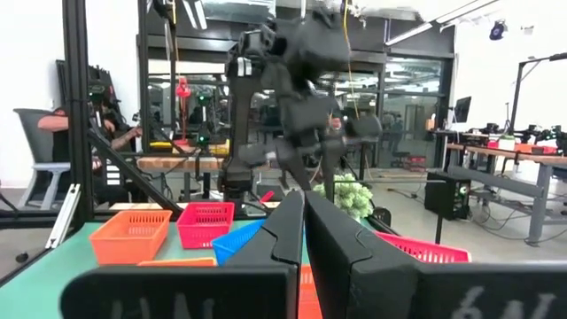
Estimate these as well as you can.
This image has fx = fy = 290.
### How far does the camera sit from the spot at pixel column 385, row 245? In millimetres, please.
Roughly 65 mm from the viewpoint.

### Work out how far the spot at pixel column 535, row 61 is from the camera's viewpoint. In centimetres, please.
It's about 324.8 cm away.

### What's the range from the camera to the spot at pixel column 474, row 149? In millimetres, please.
Looks like 3018 mm.

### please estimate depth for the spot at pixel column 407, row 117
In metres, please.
Looks like 4.420 m.

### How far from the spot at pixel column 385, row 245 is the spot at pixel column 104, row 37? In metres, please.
My estimate is 3.937 m.

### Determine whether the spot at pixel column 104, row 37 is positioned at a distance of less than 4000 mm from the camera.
Yes.

